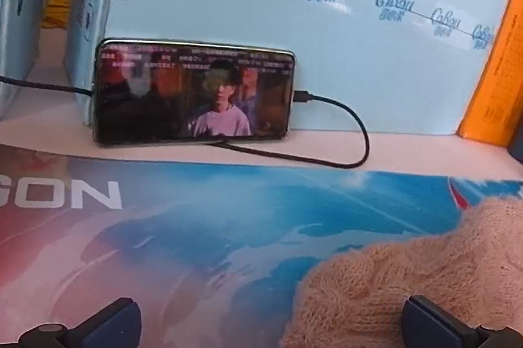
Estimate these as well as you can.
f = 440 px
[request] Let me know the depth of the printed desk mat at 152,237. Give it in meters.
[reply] From where the picture was taken, the printed desk mat at 152,237 is about 0.217 meters away.
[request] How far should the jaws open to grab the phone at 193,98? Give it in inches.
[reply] The true width of the phone at 193,98 is 2.8 inches.
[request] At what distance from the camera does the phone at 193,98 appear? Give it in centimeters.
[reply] The range from the camera to the phone at 193,98 is 30.9 centimeters.
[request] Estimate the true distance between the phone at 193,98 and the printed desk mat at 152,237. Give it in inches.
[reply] The vector from the phone at 193,98 to the printed desk mat at 152,237 has a length of 5.1 inches.
